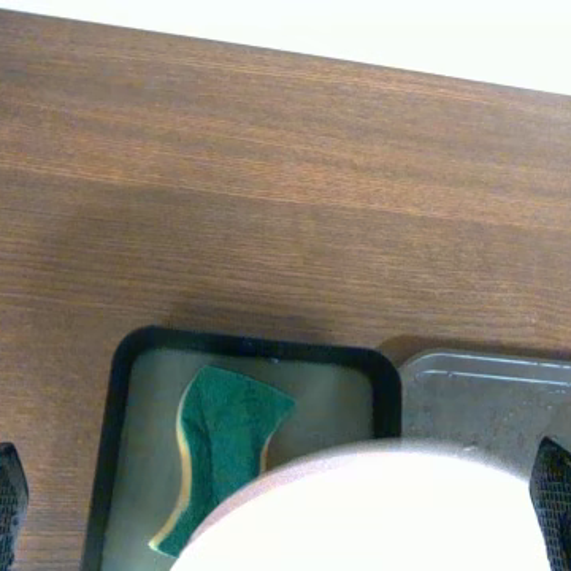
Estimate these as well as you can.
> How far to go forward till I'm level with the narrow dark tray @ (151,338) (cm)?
Approximately 22.7 centimetres.
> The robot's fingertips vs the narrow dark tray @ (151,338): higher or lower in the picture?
Lower.
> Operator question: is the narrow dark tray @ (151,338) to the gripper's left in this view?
Yes.
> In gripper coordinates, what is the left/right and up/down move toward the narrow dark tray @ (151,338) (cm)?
Left by 8.8 centimetres and down by 11.3 centimetres.
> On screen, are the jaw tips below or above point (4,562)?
Above.
